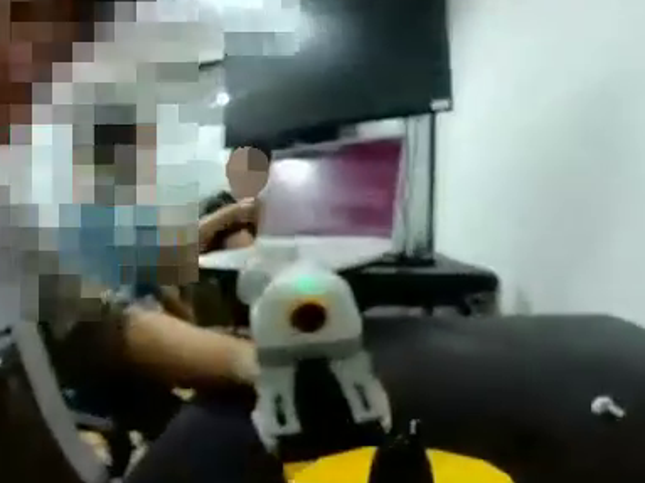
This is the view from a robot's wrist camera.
What's the distance to the spot at (x=356, y=137) from the camera position in millimetres? Roughly is fine. Tell me briefly.

Depth: 764 millimetres.

What's the distance to the monitor at (x=344, y=49) from the camera position in millimetres? Roughly is fine. Tell me briefly.

Depth: 668 millimetres.

What's the distance to the spot at (x=559, y=367) from the camera position in millimetres? Roughly is fine. Tell me briefly.

Depth: 331 millimetres.

What's the distance to the spot at (x=543, y=9) from the camera position in millimetres? Roughly is fine. Tell me briefly.

Depth: 777 millimetres.

What's the distance to the spot at (x=357, y=5) from the camera position in millimetres? Roughly is fine. Tell me briefly.

Depth: 638 millimetres.

What's the distance to the spot at (x=588, y=315) from the camera position in millimetres? Roughly is fine. Tell me briefly.

Depth: 553 millimetres.

Quick one: depth of the spot at (x=373, y=322) in millimetres? Roughly is fine. Tell me briefly.

It's 595 millimetres away.

